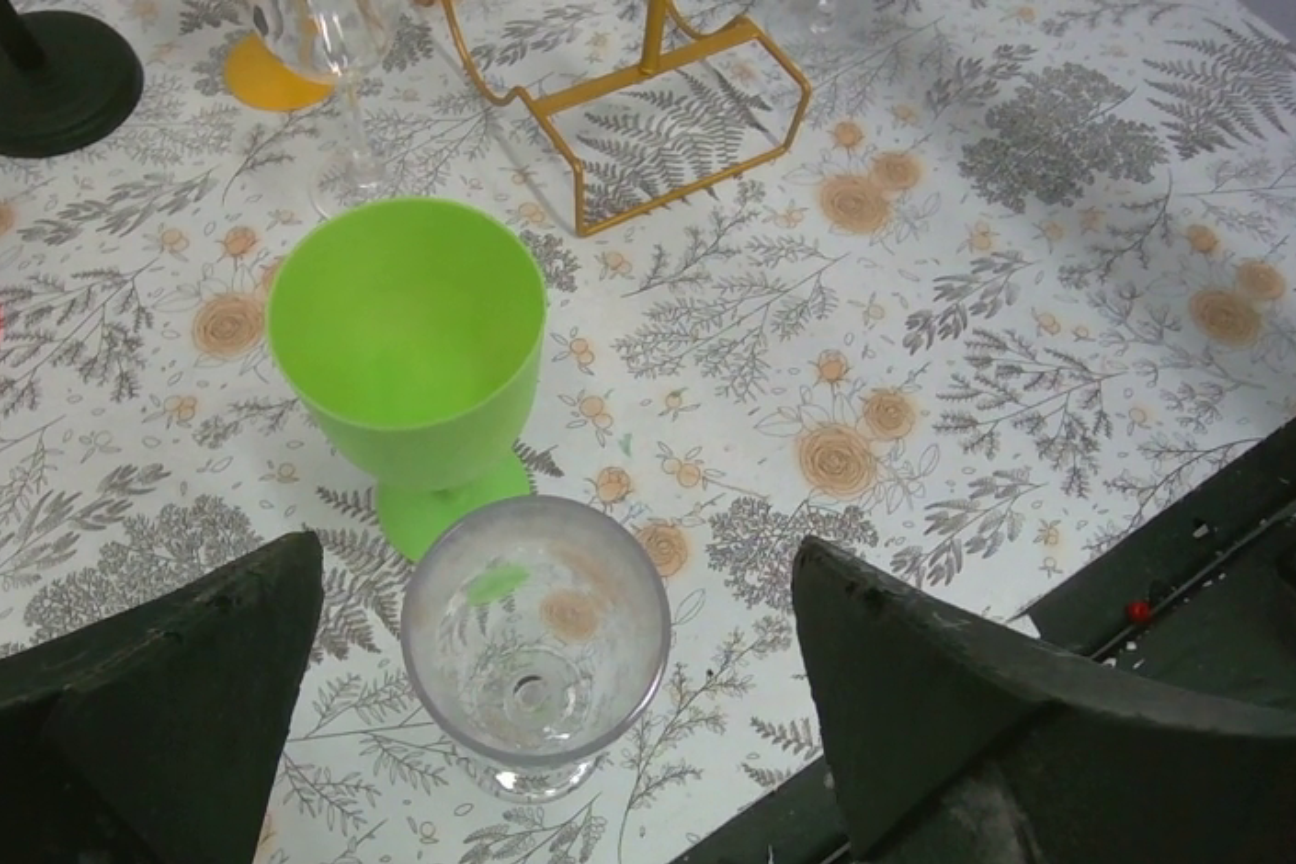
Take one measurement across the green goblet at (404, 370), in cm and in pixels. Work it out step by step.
True span: about 8.0 cm
Edge pixels: (318, 425), (543, 282)
Span in pixels = sqrt((543 - 318)^2 + (425 - 282)^2) = 267 px
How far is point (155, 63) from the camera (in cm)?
49.6
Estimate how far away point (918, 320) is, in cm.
44.2
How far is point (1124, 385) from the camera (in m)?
0.43
